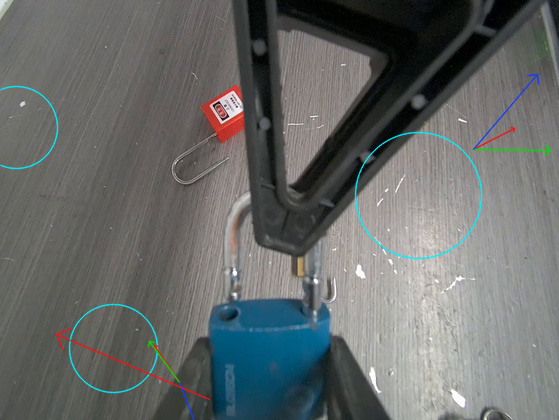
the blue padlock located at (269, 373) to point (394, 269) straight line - 194 mm
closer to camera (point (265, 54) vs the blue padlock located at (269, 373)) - point (265, 54)
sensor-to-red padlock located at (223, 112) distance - 282 mm
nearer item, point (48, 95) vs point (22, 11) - point (48, 95)
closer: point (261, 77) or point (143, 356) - point (261, 77)
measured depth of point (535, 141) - 284 mm
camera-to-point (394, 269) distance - 251 mm
